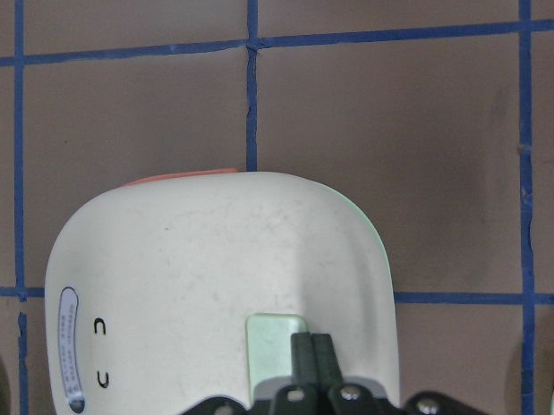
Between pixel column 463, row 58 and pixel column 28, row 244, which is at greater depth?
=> pixel column 28, row 244
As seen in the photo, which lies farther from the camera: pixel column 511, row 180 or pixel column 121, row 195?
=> pixel column 511, row 180
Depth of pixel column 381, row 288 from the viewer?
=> 0.218 metres
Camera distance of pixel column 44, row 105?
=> 0.429 metres
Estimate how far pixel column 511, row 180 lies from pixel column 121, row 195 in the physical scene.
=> 0.322 metres
